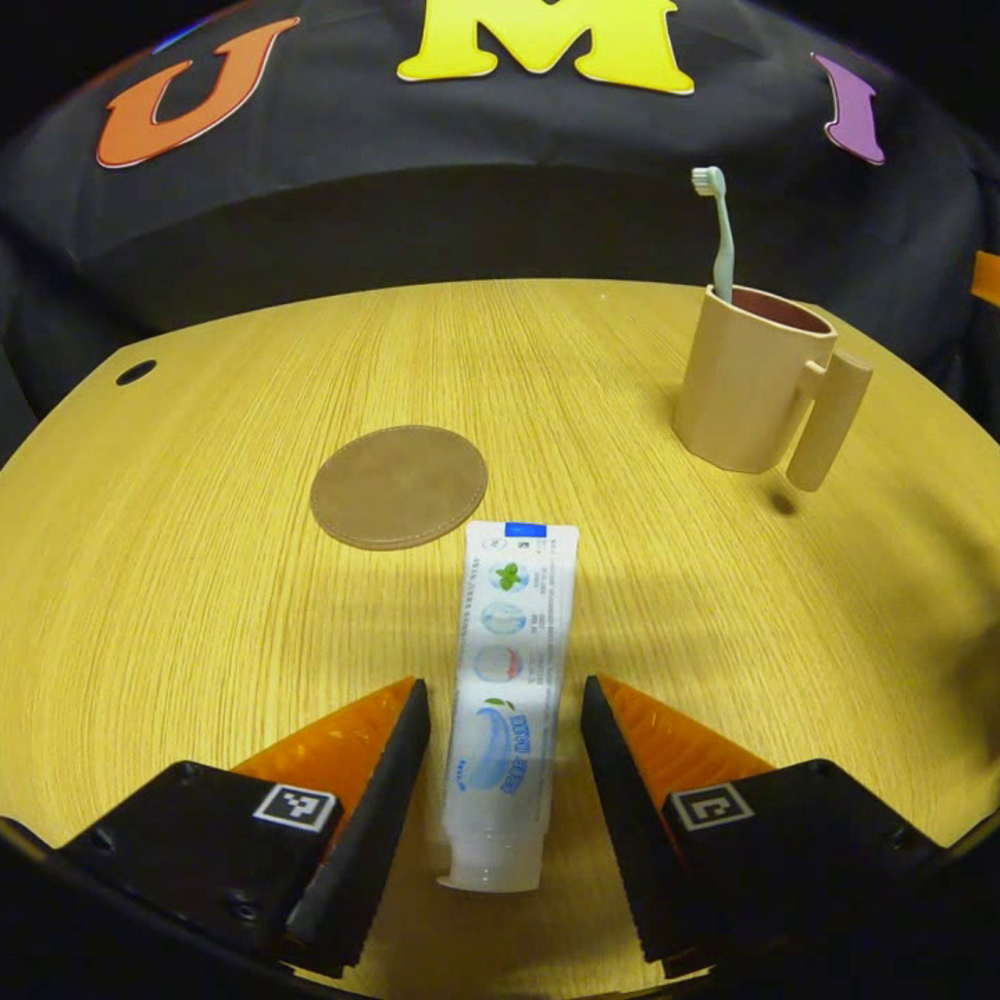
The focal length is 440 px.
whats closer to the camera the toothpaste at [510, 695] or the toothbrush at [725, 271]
the toothpaste

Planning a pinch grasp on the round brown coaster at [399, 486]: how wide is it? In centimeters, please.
9.6 centimeters

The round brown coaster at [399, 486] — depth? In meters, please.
0.224 meters

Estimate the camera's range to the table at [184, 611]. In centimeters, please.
16.5 centimeters

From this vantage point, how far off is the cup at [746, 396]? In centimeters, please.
19.2 centimeters

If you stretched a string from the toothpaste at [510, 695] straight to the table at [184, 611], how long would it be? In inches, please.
6.3 inches

